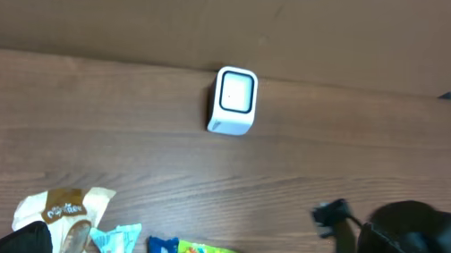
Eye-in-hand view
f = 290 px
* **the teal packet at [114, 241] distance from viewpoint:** 459 mm.
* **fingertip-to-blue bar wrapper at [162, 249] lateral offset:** Left: 64 mm.
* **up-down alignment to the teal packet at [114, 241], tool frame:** Down: 279 mm.
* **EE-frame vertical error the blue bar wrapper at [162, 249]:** Down: 311 mm.
